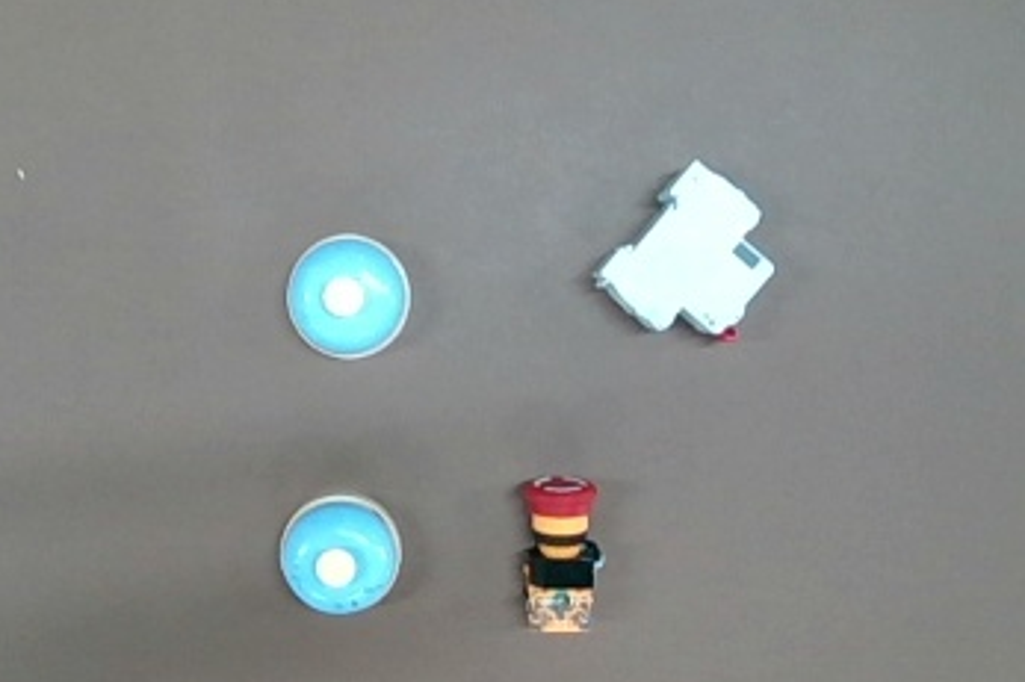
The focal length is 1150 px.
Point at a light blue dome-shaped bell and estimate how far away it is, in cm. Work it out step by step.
Position in the image: (347, 290)
Opposite edges: (348, 234), (348, 358)
Size in pixels = 358 - 234 = 124 px
Real size ~ 6.2 cm
Depth = focal length * real size / size in pixels = 1150 * 6.2 / 124 = 57.5 cm
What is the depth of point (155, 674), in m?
0.627
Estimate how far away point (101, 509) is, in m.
0.619
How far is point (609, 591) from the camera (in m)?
0.619
